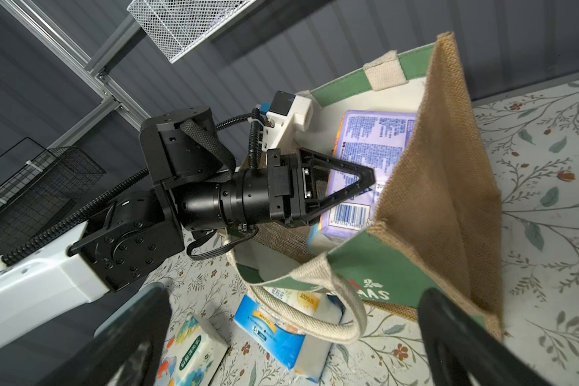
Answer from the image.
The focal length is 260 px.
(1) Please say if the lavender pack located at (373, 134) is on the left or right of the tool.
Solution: right
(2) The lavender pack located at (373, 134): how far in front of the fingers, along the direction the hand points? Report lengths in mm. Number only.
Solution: 186
